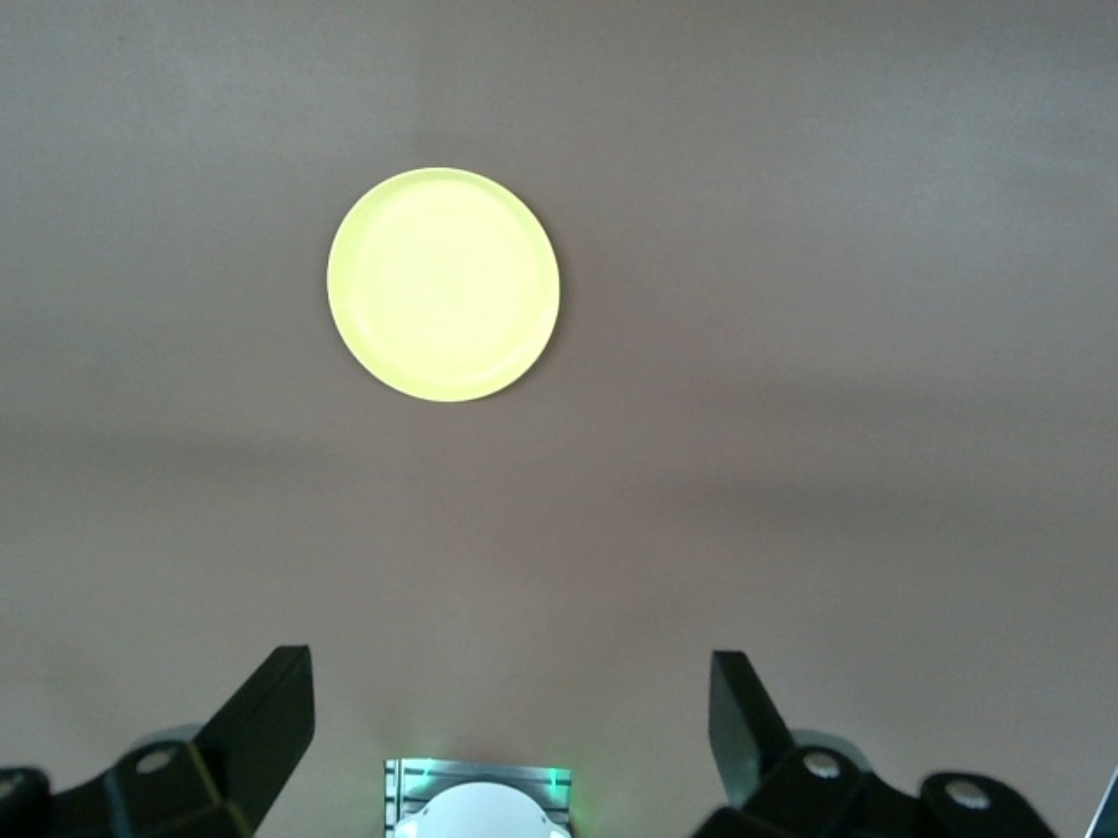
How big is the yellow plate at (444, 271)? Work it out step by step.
Real size ≈ 18.4 cm
Opposite edges: (442, 168), (442, 400)
Size in pixels = 400 − 168 = 232 px
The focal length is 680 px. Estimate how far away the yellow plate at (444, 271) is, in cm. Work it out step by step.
Depth = focal length × real size ÷ size in pixels = 680 × 18.4 ÷ 232 = 53.9 cm
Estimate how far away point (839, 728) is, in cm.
68.5
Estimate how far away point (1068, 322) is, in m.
0.563
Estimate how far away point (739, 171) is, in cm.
52.8
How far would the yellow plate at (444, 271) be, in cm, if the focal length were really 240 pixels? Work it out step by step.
Depth = focal length × real size ÷ size in pixels = 240 × 18.4 ÷ 232 = 19.0 cm
